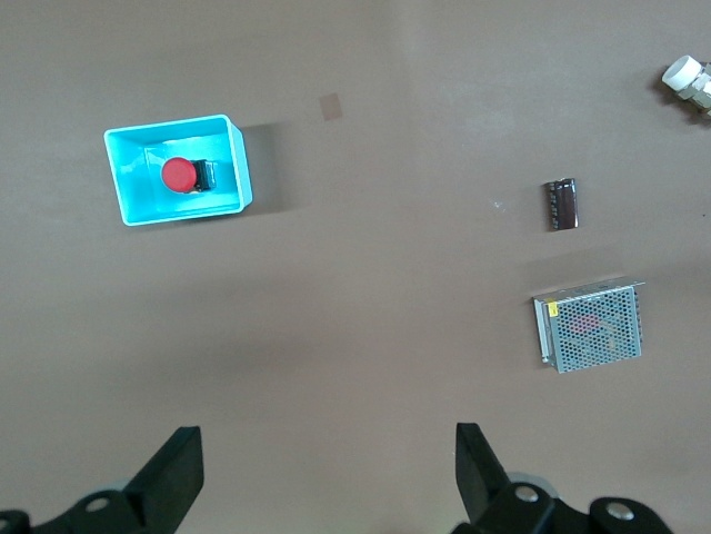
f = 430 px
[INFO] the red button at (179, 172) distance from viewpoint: 0.48 m
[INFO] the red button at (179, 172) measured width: 0.04 m
